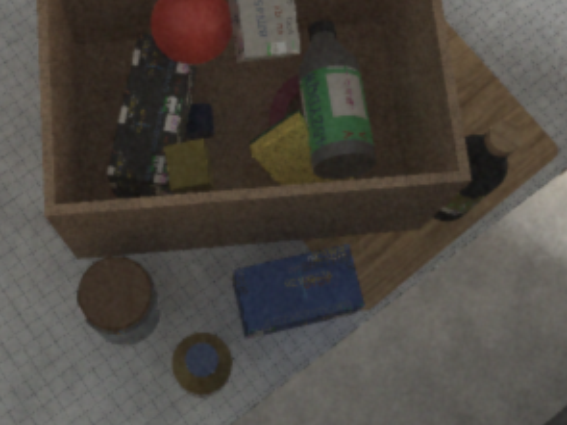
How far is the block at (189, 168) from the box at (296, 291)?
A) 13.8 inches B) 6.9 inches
B) 6.9 inches
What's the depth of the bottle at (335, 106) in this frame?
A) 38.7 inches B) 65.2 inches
A) 38.7 inches
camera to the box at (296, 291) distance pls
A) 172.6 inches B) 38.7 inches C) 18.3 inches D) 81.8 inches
B) 38.7 inches
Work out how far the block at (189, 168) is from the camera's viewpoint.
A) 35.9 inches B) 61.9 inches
A) 35.9 inches
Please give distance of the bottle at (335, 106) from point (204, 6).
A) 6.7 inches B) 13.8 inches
A) 6.7 inches
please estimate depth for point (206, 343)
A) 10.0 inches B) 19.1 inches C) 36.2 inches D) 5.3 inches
C) 36.2 inches
